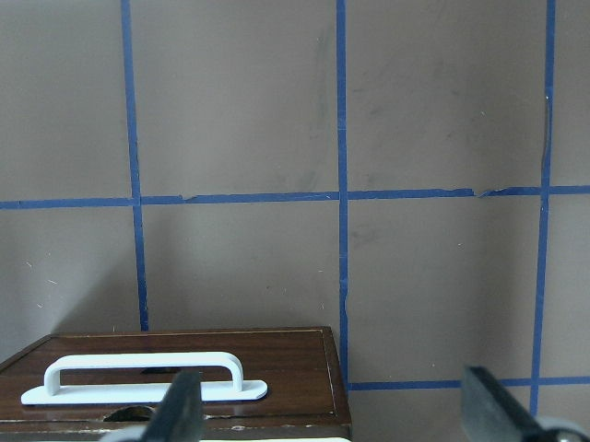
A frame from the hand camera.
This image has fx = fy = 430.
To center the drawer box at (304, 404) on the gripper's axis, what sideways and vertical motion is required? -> 0.3 in left, then 4.3 in down
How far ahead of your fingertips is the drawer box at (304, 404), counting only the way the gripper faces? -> around 7.1 in
